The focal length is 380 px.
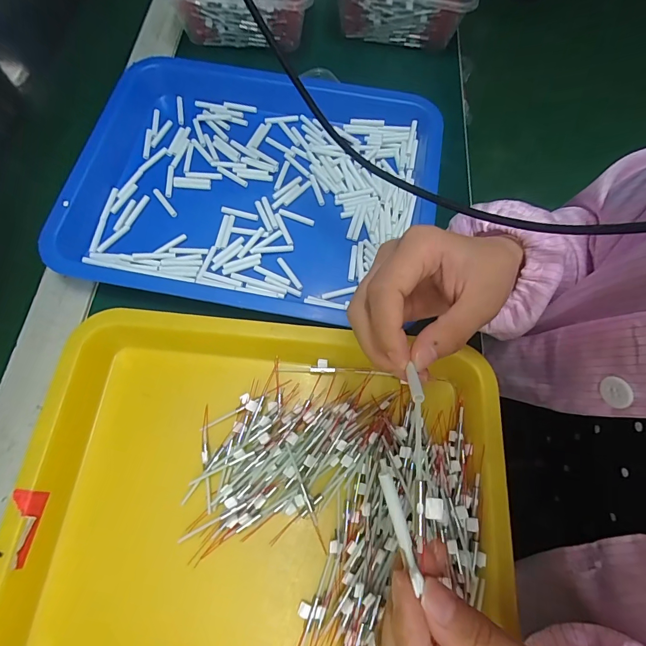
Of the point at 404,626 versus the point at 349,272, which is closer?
the point at 404,626

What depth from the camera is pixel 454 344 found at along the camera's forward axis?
194 mm

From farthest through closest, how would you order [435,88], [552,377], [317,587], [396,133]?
[435,88]
[396,133]
[552,377]
[317,587]

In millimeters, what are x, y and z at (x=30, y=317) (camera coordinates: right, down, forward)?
(-254, -5, 333)

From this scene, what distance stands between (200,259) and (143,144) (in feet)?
0.508

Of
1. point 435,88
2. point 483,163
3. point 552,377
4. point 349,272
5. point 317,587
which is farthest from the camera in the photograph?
point 483,163

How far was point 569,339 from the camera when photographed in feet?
0.925

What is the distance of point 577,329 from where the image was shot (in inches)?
10.74

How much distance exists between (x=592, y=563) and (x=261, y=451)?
0.232m

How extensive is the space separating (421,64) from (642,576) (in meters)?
0.551

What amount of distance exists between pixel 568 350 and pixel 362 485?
0.181m

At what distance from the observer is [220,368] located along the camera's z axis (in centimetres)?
32.5

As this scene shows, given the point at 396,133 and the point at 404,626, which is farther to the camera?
the point at 396,133

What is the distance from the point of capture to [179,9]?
43.3 cm

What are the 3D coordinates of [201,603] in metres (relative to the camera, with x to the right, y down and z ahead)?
(-0.083, 0.191, 0.261)

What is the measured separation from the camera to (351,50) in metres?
0.490

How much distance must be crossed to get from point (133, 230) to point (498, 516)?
0.382 meters

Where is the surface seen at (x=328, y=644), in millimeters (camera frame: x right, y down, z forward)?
(4, 208, 247)

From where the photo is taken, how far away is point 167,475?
0.297m

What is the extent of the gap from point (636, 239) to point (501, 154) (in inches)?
48.61

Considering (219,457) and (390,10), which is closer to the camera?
(219,457)

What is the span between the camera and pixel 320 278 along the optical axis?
0.352 m

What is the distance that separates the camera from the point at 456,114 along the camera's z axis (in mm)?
487
